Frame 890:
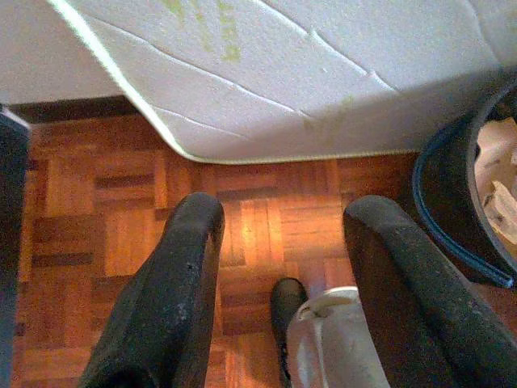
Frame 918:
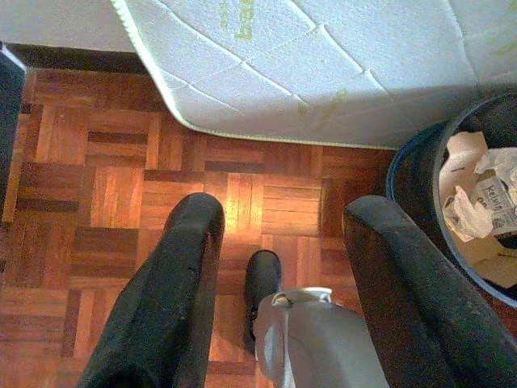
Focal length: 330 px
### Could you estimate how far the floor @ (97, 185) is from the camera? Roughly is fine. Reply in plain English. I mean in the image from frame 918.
Somewhere near 674 mm.

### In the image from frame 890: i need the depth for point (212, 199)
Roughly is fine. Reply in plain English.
Around 98 mm.

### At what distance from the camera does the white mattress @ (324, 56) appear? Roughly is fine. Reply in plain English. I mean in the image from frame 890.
Roughly 312 mm.

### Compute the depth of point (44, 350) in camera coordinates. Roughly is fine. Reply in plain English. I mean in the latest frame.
Close to 625 mm.

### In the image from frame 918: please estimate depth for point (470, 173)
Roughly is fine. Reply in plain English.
It's roughly 573 mm from the lens.

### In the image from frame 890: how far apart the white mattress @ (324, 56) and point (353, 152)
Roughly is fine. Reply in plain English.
Somewhere around 305 mm.

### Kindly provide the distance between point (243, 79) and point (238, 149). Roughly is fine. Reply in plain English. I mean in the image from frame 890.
Estimated: 194 mm.

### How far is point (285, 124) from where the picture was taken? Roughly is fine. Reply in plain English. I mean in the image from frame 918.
Estimated at 616 mm.

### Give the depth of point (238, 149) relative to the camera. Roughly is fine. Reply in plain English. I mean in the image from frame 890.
I'd estimate 522 mm.

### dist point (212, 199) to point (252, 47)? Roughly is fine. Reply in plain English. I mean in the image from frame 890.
Just about 229 mm.

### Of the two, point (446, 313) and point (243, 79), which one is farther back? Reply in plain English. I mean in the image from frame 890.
It's point (243, 79).

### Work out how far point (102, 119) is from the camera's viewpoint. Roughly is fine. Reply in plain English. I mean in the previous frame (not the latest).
I'd say 748 mm.

